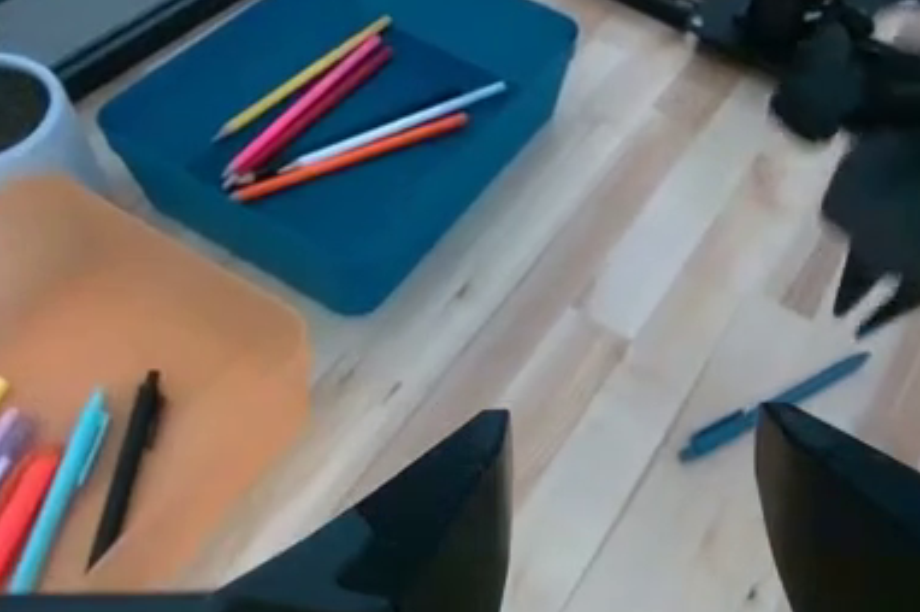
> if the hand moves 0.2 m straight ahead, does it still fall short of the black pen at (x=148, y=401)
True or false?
true
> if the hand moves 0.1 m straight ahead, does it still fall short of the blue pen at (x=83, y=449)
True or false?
true
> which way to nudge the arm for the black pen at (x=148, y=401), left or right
For the black pen at (x=148, y=401), it's left.
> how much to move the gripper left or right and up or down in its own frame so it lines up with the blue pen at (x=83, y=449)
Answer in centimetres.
It's 24.5 cm left and 14.1 cm down.
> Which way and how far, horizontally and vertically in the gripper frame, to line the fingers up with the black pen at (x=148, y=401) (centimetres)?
You'd move 22.3 cm left and 12.8 cm down.
